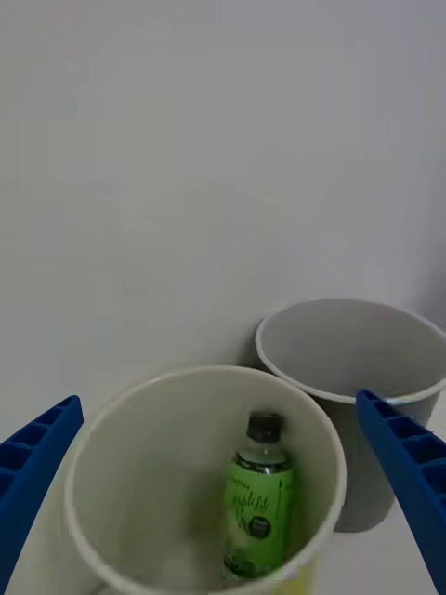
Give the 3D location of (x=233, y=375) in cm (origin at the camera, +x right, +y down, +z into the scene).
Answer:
(1.2, 7.6, 36.5)

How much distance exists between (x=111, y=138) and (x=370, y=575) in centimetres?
51.4

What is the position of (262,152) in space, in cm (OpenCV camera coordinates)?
(4.2, -15.2, 37.6)

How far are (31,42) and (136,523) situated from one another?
1.352ft

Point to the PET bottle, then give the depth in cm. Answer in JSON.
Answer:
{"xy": [258, 507], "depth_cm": 32.0}

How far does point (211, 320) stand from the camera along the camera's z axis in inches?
15.54

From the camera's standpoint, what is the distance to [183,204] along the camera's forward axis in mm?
334

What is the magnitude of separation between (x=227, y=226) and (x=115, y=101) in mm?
151

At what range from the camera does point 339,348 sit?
502mm

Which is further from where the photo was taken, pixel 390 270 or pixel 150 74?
pixel 390 270

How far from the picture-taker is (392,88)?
483 mm

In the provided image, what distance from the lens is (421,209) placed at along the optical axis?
2.050 ft

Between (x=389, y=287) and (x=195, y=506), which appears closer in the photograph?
(x=195, y=506)

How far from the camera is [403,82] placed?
49.3 centimetres

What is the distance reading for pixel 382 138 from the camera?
500 mm

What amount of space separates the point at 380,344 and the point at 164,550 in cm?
35.3

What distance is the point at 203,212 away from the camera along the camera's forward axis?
350 millimetres
